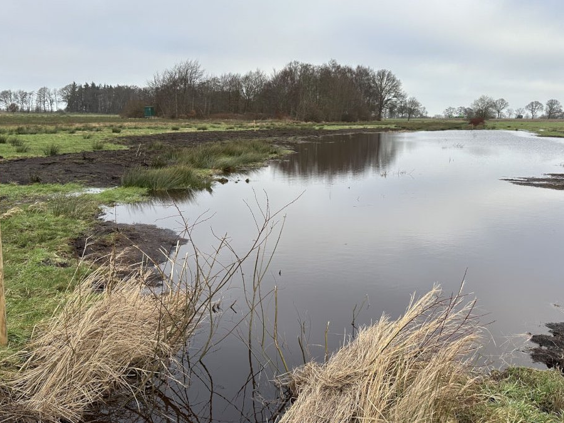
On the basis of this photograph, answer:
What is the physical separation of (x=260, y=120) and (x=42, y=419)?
59.3 meters

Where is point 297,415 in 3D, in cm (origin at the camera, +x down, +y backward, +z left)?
(141, -318, -11)

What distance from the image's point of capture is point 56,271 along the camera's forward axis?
575 cm

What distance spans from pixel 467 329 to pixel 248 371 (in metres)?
2.20

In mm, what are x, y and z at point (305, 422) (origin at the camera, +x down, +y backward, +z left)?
(1430, -3126, -161)

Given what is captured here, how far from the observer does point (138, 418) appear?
11.6 ft

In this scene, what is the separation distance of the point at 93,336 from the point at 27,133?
1002 inches

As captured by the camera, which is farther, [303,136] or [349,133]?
[349,133]

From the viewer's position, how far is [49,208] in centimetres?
896

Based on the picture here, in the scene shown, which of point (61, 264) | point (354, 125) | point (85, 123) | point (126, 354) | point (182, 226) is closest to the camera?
point (126, 354)

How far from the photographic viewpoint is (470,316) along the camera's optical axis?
4.95 metres

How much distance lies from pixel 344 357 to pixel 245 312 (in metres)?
1.86

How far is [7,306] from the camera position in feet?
15.1

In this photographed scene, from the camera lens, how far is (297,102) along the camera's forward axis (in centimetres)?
6621

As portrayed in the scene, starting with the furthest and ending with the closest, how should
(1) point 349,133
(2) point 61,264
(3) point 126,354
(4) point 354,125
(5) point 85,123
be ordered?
(4) point 354,125 > (1) point 349,133 > (5) point 85,123 > (2) point 61,264 > (3) point 126,354

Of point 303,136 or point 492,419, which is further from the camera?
point 303,136

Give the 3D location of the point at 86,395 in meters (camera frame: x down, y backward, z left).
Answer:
(1.36, -3.46, 1.45)

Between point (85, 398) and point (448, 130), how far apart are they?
6671 cm

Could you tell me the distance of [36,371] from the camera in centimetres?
350

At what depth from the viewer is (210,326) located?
4.70 metres

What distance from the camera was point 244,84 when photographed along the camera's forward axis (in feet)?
237

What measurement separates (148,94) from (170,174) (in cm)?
6090

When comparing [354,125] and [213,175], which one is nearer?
[213,175]
